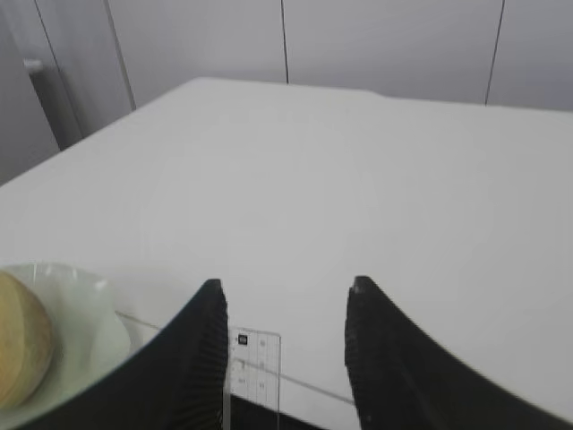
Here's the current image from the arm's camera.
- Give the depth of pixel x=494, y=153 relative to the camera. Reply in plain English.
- I'd say 59.9cm.
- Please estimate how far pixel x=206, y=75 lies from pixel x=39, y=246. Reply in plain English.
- The distance is about 62.3cm.
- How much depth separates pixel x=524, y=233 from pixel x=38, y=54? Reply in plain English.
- 91.4cm behind.
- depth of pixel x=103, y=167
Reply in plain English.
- 67.0cm, roughly.
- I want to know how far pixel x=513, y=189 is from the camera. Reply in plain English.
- Close to 52.6cm.
